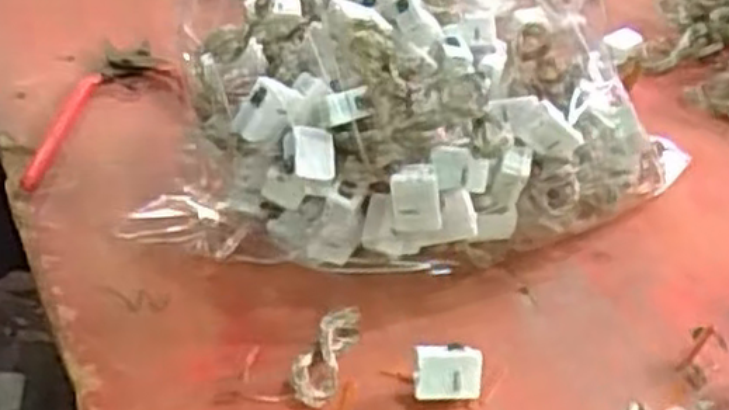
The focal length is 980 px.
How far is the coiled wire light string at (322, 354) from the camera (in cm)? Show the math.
Opposite edges: (347, 306), (308, 408)
Actual size ≈ 4.6 cm
Size in pixels = sqrt((347 - 308)^2 + (408 - 306)^2) = 109 px
Distance from the camera = focal length * actual size / size in pixels = 980 * 4.6 / 109 = 41.4 cm
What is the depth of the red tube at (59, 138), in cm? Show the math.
Opposite edges: (95, 73), (23, 190)
Actual size ≈ 7.4 cm
Size in pixels = sqrt((95 - 23)^2 + (190 - 73)^2) = 137 px
Distance from the camera = focal length * actual size / size in pixels = 980 * 7.4 / 137 = 52.9 cm
